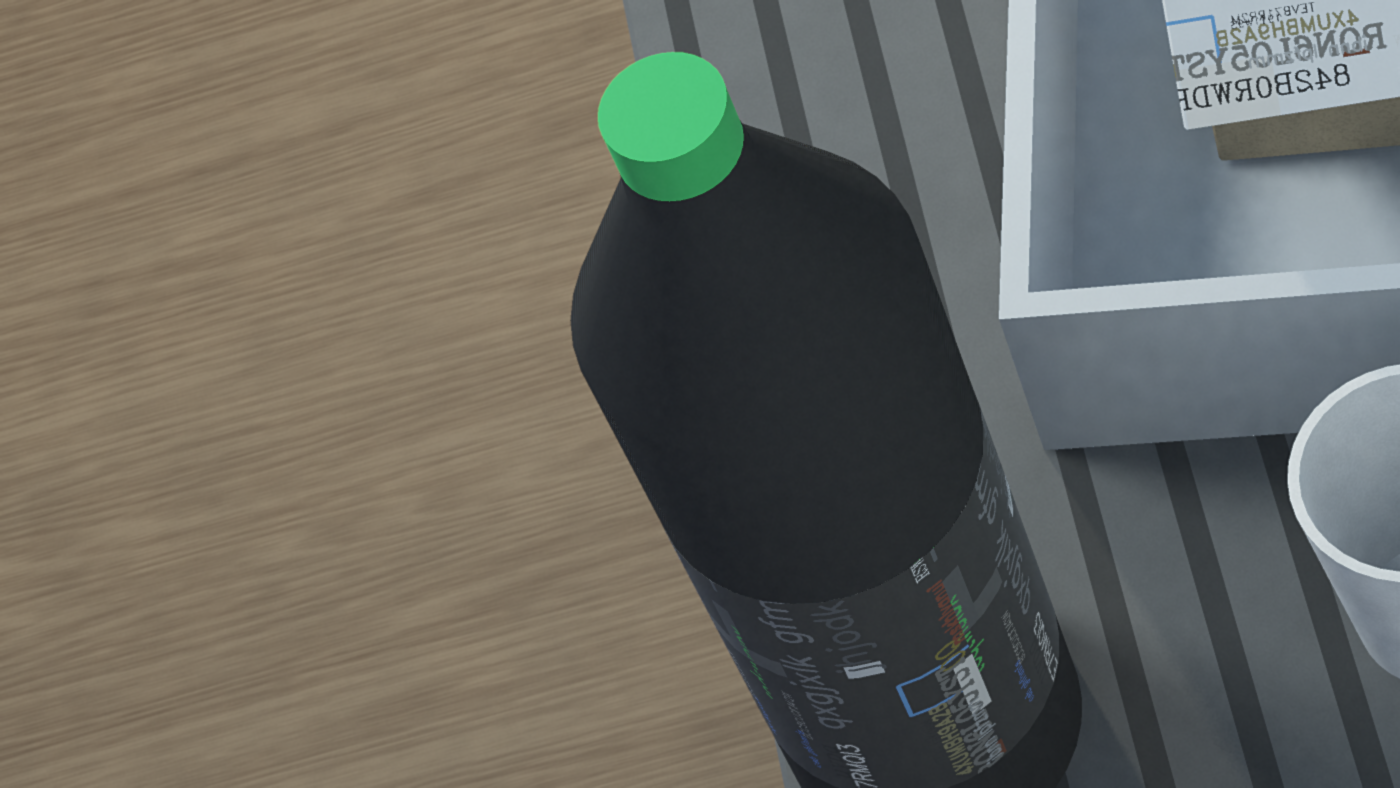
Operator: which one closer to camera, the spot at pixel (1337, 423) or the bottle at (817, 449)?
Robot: bottle at (817, 449)
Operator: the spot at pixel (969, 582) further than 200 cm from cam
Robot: No.
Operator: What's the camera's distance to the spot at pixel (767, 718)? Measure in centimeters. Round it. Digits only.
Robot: 104
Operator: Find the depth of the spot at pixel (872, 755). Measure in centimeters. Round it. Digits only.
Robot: 102
